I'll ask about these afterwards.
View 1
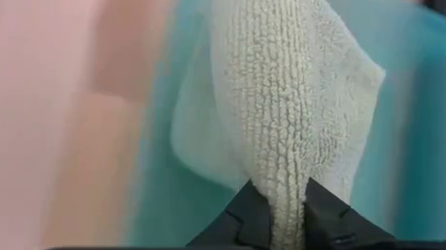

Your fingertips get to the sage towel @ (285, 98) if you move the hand 0 centimeters right, 3 centimeters up and 1 centimeter back.
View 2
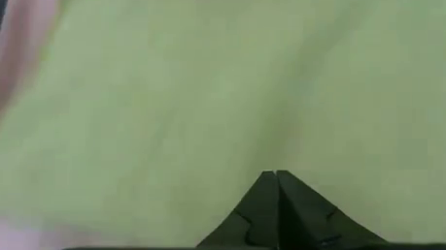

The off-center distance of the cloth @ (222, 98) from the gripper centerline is 2 centimeters left.
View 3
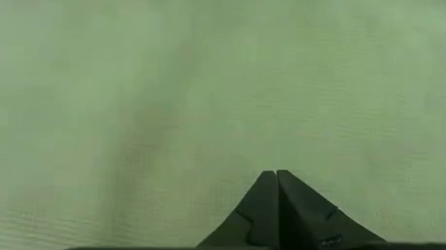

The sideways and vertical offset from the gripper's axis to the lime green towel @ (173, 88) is 4 centimeters left and 2 centimeters up.
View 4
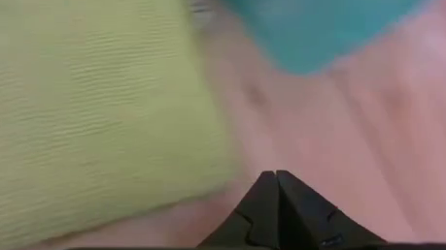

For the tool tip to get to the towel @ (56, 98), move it 8 centimeters left, 2 centimeters up and 2 centimeters forward.
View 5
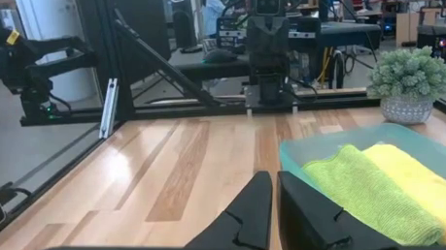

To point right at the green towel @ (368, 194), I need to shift 11 centimeters right and 12 centimeters down.
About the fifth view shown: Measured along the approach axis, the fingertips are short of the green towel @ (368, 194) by 18 centimeters.
